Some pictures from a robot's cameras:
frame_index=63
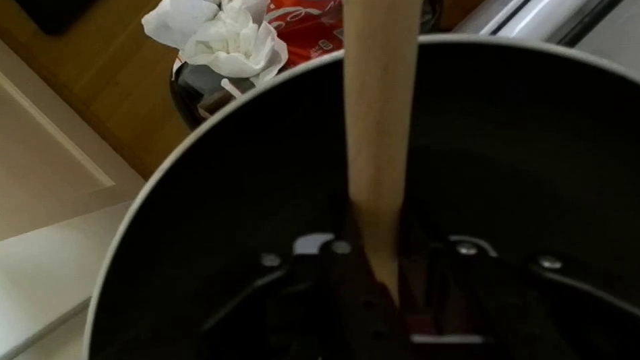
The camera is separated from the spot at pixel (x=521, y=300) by 4.0 in.
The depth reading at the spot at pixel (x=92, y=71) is 45.0 in.
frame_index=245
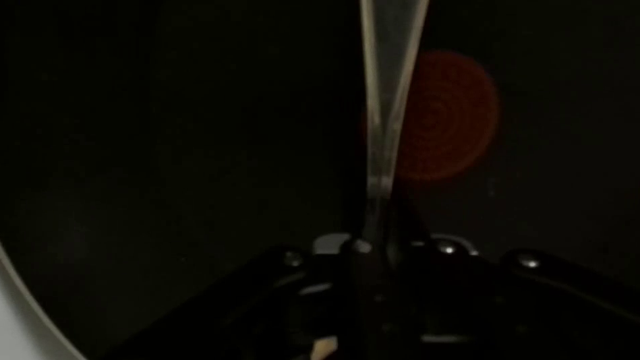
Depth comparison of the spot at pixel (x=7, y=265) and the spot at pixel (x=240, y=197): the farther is the spot at pixel (x=240, y=197).
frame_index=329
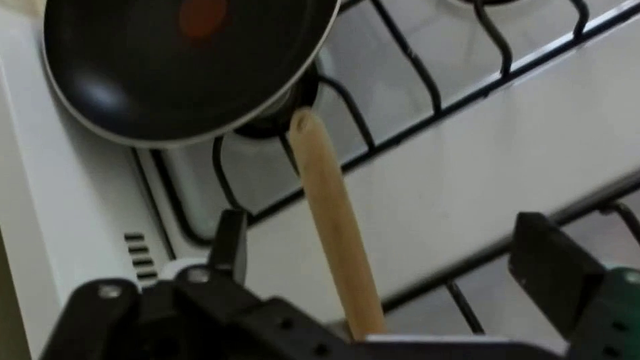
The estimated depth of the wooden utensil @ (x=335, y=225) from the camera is 6.5 in.
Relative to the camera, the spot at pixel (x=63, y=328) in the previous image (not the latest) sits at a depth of 6.0 in.
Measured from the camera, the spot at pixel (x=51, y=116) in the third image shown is 15.1 in away.
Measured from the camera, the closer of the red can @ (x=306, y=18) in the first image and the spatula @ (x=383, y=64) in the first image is the spatula.
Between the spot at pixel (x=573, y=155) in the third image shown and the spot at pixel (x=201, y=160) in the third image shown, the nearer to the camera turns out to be the spot at pixel (x=573, y=155) in the third image shown.
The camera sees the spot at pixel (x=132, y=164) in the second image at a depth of 6.2 in.
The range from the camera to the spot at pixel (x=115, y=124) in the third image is 15.2 in.
